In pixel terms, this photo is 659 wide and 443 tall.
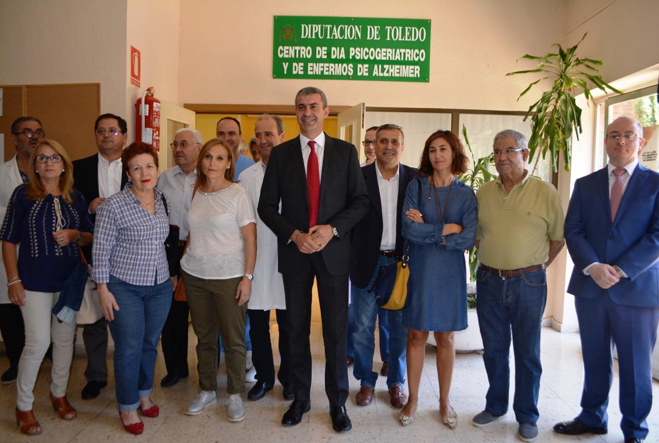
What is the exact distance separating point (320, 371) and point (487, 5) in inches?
166

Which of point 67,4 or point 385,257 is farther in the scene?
point 67,4

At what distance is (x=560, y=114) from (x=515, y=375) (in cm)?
255

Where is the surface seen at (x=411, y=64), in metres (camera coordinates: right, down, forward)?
(0.89, -1.71, 5.25)

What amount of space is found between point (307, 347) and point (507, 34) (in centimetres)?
423

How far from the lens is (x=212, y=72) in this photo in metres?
5.32

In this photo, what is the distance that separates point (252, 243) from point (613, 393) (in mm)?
2734

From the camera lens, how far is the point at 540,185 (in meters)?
2.69

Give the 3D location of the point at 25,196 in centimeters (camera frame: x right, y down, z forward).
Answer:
(-166, -13, 262)

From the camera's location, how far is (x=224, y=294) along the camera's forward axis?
2.74 metres

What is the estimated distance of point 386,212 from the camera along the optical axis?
304 cm

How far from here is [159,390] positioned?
3242 mm

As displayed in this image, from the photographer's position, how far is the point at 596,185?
106 inches

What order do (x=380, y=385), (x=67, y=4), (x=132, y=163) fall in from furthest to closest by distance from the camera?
(x=67, y=4) → (x=380, y=385) → (x=132, y=163)

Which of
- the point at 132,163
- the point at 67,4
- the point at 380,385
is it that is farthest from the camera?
the point at 67,4

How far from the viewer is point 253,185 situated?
3137 millimetres

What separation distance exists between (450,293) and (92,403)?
232 centimetres

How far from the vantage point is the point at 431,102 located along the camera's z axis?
5312 mm

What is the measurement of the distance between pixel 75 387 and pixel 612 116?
517 cm

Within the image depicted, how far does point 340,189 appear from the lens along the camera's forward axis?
106 inches

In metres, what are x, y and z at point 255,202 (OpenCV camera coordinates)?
(-0.48, -0.12, 3.10)

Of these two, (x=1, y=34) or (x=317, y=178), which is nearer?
(x=317, y=178)

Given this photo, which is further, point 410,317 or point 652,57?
point 652,57
